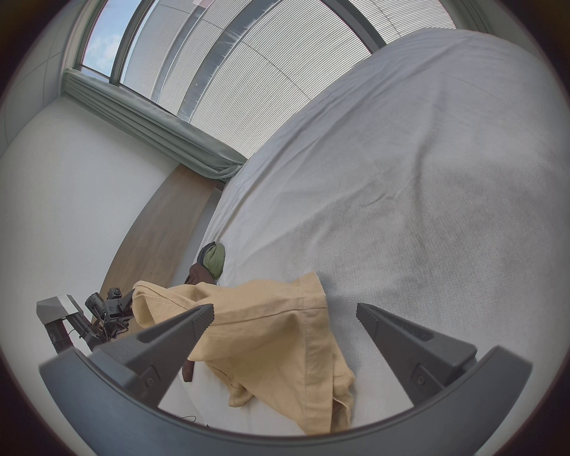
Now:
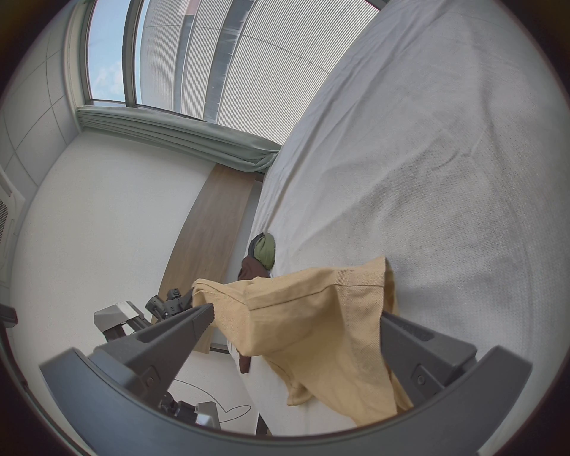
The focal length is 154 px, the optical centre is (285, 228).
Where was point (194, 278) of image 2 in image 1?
[137, 279]
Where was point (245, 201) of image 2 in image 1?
[202, 207]
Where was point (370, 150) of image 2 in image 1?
[318, 182]
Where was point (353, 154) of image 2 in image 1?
[304, 183]
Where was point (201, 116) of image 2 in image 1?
[176, 111]
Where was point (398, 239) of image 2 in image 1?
[326, 258]
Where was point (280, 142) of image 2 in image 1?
[246, 155]
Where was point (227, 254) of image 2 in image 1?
[175, 259]
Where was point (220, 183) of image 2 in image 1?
[179, 185]
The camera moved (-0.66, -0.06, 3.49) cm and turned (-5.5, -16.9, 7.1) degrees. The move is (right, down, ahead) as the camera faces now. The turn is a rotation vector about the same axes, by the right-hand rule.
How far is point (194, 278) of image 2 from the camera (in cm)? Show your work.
In image 1: (137, 279)
Lens distortion: too large to triangulate
Estimated depth ≈ 86.4 cm
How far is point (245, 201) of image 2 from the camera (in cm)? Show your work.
In image 1: (202, 207)
Lens distortion: too large to triangulate
Estimated depth ≈ 123.1 cm
